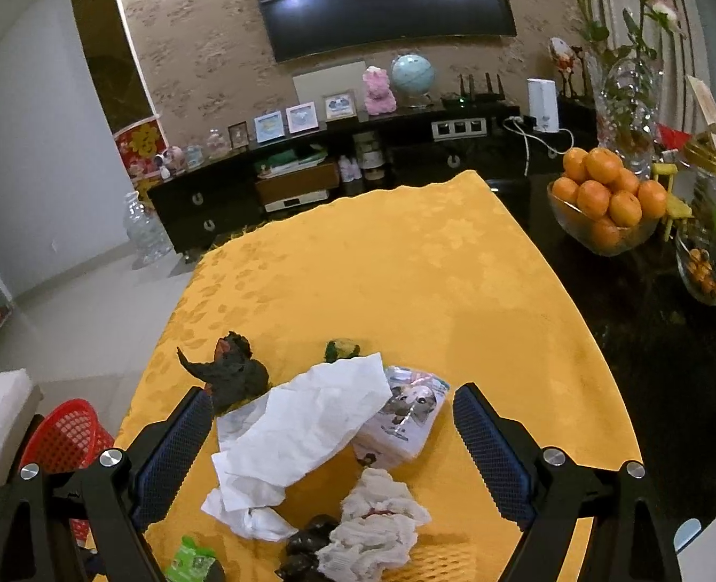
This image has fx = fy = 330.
**Question:** How far from the dark wrapper located at <232, 374> is the crumpled white tissue located at <374, 534>?
**Answer:** Around 7.0 inches, point to point.

**Question:** How far from the green bag located at <189, 566> is the black bag located at <310, 566>?
**Answer:** Around 4.4 inches, point to point.

**Question:** How far from point <225, 267> is point <437, 52>?
**Answer:** Around 62.3 inches, point to point.

